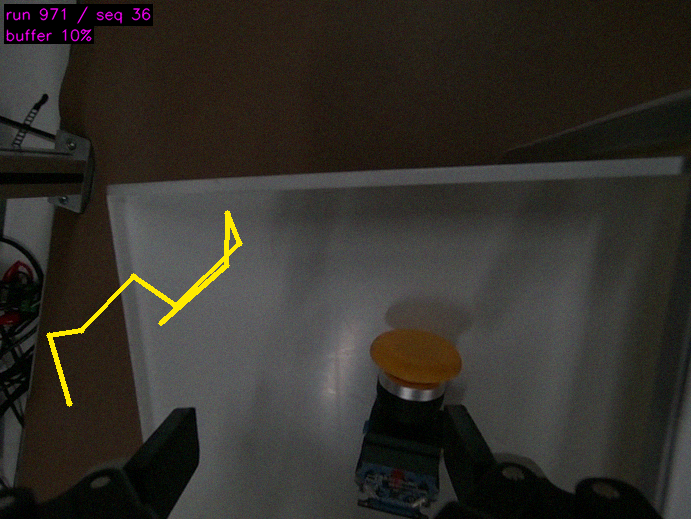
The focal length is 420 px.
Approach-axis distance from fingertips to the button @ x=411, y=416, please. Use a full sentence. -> The remaining forward travel before the fingers are even with the button @ x=411, y=416 is 0.014 metres.
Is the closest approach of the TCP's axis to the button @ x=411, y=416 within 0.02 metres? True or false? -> false
